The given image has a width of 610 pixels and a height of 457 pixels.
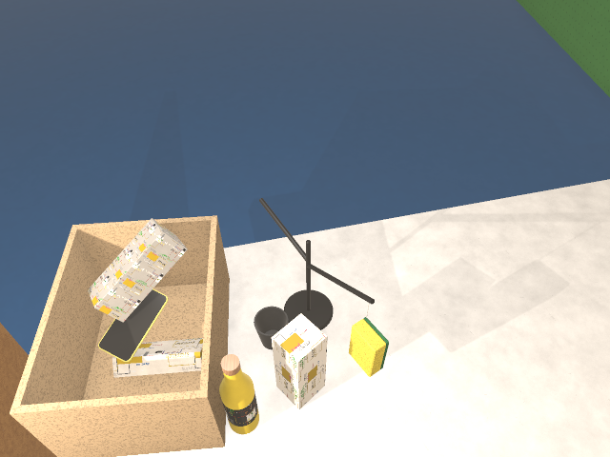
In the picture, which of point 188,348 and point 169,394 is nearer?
point 169,394

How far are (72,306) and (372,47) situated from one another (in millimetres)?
3195

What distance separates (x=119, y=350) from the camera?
0.94m

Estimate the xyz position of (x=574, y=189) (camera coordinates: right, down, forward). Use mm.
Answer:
(777, -111, 1400)

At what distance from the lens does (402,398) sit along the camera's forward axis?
979 mm

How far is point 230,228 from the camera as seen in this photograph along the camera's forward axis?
2.35 meters

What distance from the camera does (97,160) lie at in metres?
2.72

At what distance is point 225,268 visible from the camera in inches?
43.93

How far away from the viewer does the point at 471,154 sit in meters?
2.73

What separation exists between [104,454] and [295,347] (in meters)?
0.41

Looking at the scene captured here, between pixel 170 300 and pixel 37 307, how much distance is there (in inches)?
48.18

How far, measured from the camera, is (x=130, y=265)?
91.8cm

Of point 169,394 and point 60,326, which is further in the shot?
point 60,326

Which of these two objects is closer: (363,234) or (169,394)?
(169,394)

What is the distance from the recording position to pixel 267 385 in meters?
1.00

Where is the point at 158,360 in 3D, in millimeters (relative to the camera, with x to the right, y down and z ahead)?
(-286, 258, 948)

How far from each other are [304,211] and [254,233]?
280mm

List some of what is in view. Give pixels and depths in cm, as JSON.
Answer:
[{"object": "box", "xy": [136, 270], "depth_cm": 92.3}]
